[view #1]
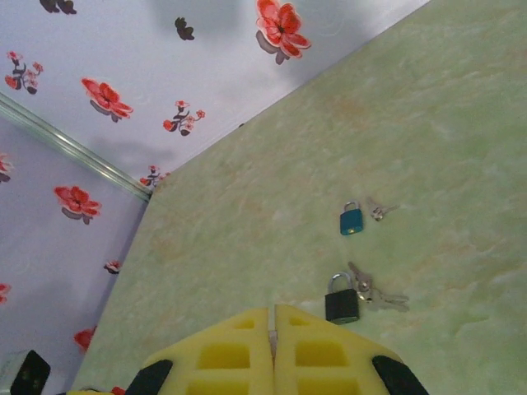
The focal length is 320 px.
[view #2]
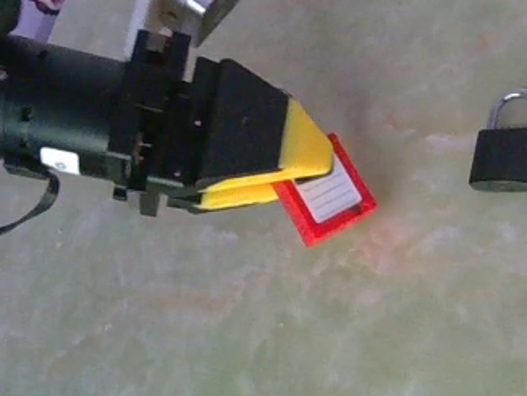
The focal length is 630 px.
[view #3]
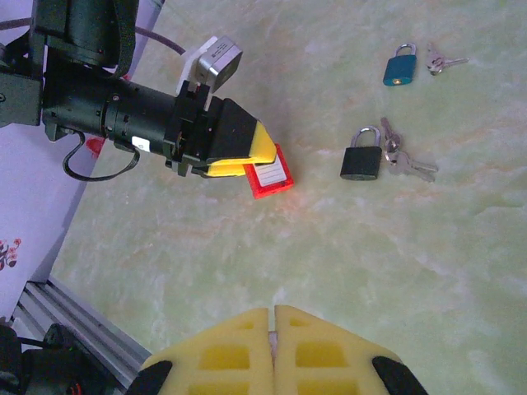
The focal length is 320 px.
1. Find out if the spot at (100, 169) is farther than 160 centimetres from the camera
no
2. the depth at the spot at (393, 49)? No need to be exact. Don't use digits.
thirty-one centimetres
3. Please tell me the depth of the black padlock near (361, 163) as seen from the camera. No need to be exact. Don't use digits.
twenty-eight centimetres
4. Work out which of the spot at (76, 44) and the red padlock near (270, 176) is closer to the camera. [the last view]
the spot at (76, 44)
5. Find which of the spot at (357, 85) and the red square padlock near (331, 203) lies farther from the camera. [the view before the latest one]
the spot at (357, 85)
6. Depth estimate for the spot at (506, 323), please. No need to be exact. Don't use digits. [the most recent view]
nineteen centimetres
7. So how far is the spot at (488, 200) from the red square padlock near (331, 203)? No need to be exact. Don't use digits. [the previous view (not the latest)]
eight centimetres
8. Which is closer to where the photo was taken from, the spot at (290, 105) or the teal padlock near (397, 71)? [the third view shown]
the teal padlock near (397, 71)
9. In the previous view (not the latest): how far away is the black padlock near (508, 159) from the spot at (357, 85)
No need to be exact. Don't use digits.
thirteen centimetres
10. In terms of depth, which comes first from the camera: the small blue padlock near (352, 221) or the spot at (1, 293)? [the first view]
the small blue padlock near (352, 221)
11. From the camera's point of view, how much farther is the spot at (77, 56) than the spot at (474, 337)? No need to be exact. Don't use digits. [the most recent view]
five centimetres
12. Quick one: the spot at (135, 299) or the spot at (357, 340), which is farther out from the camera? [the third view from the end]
the spot at (135, 299)
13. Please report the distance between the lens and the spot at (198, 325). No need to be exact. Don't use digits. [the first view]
forty-four centimetres
